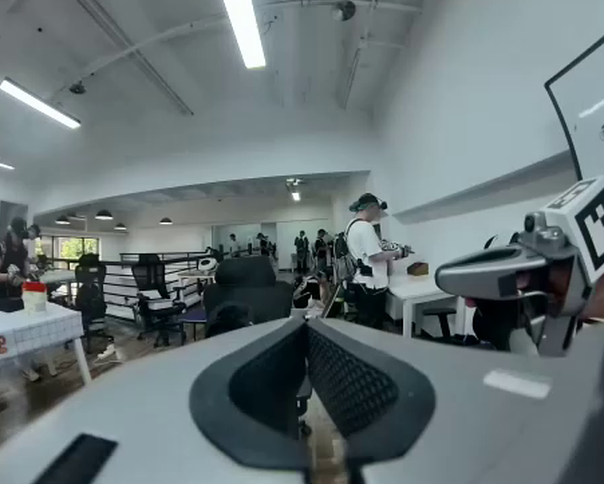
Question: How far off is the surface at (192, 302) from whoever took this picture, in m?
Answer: 3.92

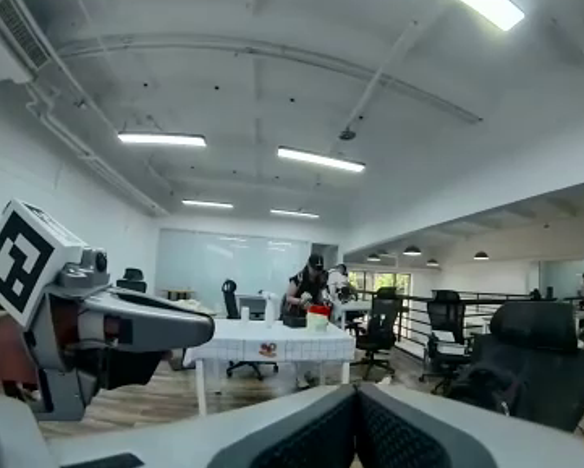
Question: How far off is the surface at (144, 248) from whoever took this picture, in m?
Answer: 6.23

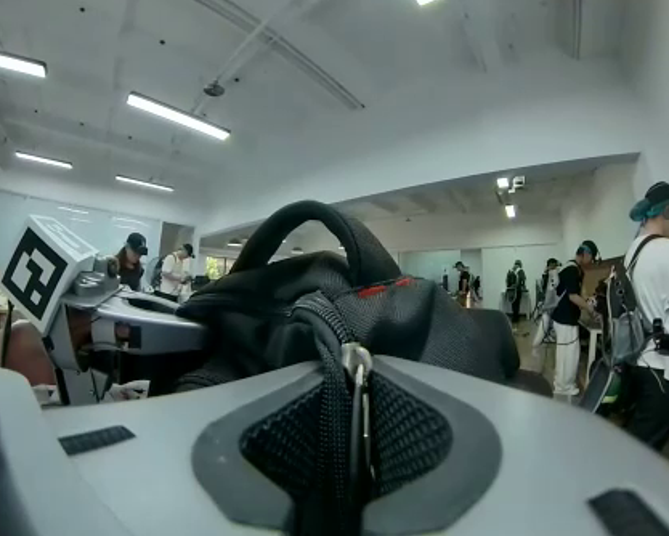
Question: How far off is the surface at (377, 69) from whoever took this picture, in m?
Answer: 2.13

